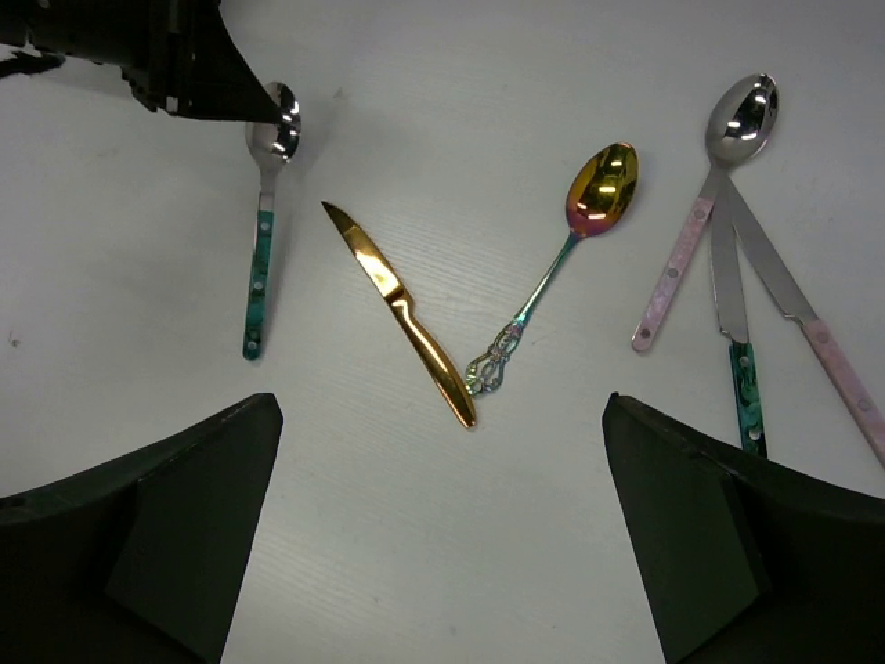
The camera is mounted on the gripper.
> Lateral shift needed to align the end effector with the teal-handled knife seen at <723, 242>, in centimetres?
Best guess: 19.4 cm to the right.
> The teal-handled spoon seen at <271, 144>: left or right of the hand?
Left for the teal-handled spoon seen at <271, 144>.
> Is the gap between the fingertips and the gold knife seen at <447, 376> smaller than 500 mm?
yes
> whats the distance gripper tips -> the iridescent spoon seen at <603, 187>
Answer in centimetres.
27.6 cm, roughly.
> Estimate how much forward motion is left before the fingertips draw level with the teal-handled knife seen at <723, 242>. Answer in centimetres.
20.7 cm more.
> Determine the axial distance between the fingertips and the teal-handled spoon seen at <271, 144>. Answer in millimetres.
301 mm ahead.
